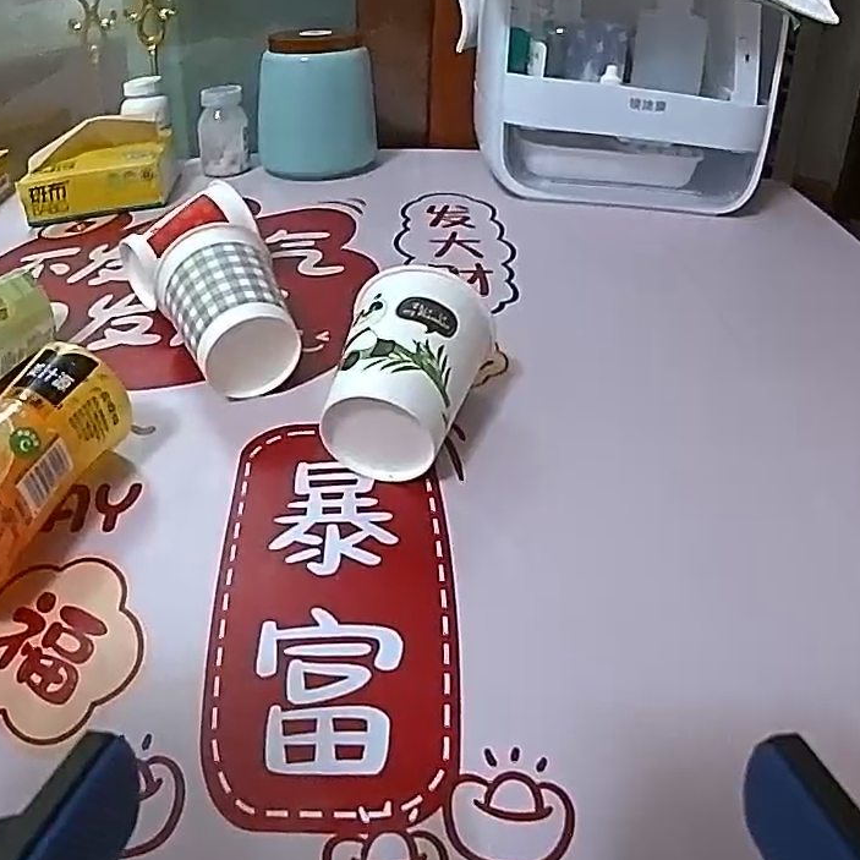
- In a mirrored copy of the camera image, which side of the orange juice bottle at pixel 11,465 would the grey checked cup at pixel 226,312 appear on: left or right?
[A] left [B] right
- [A]
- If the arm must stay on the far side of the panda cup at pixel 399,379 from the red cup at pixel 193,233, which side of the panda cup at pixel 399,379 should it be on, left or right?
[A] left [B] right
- [B]
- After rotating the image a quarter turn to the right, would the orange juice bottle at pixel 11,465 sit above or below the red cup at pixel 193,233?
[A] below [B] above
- [B]
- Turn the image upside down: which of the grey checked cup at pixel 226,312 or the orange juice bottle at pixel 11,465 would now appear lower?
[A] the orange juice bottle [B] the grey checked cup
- [B]
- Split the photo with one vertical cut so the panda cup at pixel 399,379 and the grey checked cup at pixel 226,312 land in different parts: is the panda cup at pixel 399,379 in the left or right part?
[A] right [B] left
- [A]
